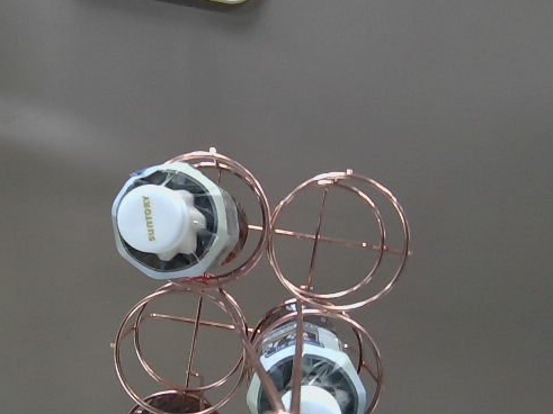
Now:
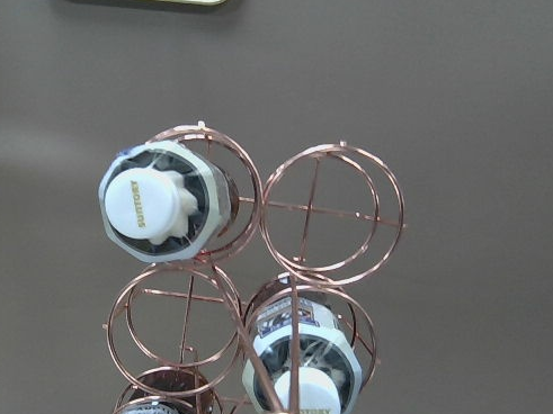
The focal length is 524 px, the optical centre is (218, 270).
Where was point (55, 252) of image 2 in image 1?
[55, 235]
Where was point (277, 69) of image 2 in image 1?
[292, 73]
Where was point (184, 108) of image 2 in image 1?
[198, 105]
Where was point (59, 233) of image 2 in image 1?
[61, 216]
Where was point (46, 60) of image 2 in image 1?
[64, 43]
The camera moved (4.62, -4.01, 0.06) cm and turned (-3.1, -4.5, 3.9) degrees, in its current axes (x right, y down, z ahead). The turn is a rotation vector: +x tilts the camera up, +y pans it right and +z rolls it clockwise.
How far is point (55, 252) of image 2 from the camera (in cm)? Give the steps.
In image 1: (55, 235)
Lens distortion: small
Corrected for the turn = (55, 235) rotated by (3.1, 4.5, -3.9) degrees = (96, 217)
Disparity in x = 96 − 55 = 41 px
Pixels from centre = 96 − 218 = -122 px
Depth = (focal length × move right − pixels from centre × move ahead) ÷ disparity = (524 × 4.62 − (-122) × 0.06) ÷ 41 = (2420.88 − (-7.32)) ÷ 41 = 2428.2 ÷ 41 = 59.2 cm
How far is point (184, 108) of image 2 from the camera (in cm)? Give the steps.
In image 1: (198, 105)
Lens distortion: small
Corrected for the turn = (198, 105) rotated by (3.1, 4.5, -3.9) degrees = (227, 74)
Disparity in x = 227 − 184 = 43 px
Pixels from centre = 227 − 218 = 9 px
Depth = (focal length × move right − pixels from centre × move ahead) ÷ disparity = (524 × 4.62 − 9 × 0.06) ÷ 43 = (2420.88 − 0.54) ÷ 43 = 2420.34 ÷ 43 = 56.3 cm
